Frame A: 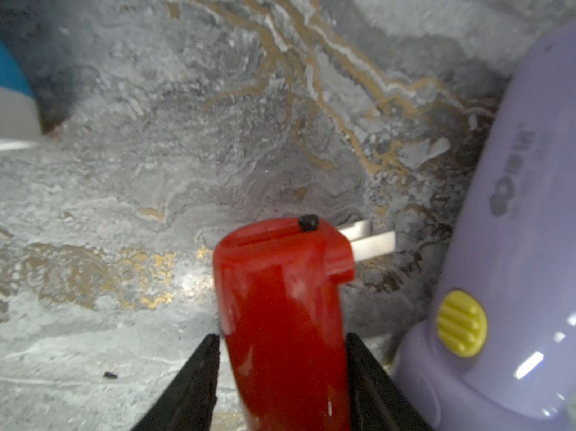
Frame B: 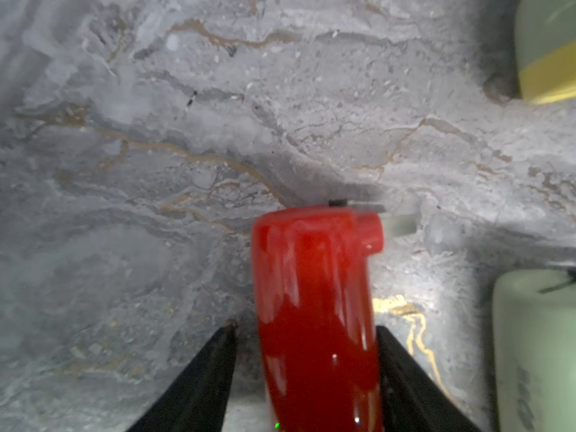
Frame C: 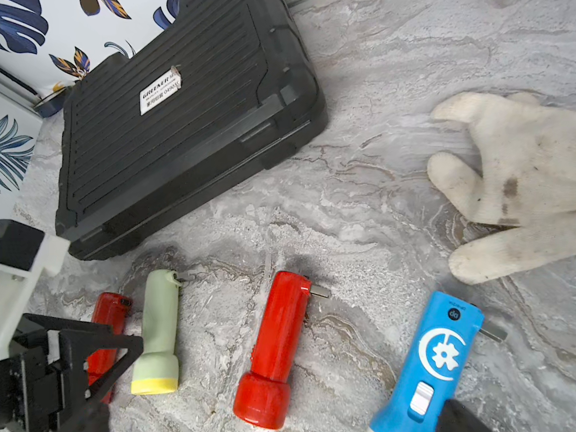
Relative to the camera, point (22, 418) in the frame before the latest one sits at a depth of 10.8 cm.
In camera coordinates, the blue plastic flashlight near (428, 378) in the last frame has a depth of 23.1 cm.
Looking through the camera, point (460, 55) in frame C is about 35.0 cm away.
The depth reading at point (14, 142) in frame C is 72.4 cm.
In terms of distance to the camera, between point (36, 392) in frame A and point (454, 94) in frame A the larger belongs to point (36, 392) in frame A.
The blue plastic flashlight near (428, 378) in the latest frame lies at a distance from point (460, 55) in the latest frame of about 29.2 cm.
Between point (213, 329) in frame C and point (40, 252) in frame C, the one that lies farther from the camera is point (213, 329) in frame C.
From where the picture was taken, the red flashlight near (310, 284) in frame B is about 6.6 cm away.
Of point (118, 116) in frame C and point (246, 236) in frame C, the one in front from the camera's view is point (246, 236) in frame C.
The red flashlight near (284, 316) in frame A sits 6.9 cm from the camera.
